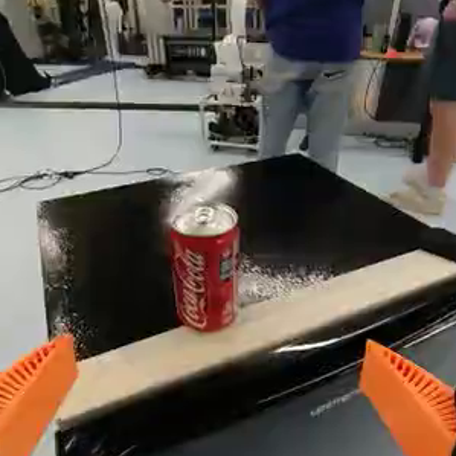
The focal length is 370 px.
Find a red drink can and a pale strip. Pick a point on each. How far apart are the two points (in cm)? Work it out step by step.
Red drink can: at (202, 231), depth ≈ 27.6 cm
Pale strip: at (141, 368), depth ≈ 30.2 cm
Difference across the image ≈ 12.2 cm
Depth difference = 30.2 − 27.6 = 2.6 cm
Distance = √(difference across the image² + depth difference²) = √(12.2² + 2.6²) = 12.5 cm
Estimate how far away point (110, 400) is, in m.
0.279
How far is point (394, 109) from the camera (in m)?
3.216
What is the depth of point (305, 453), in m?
0.379
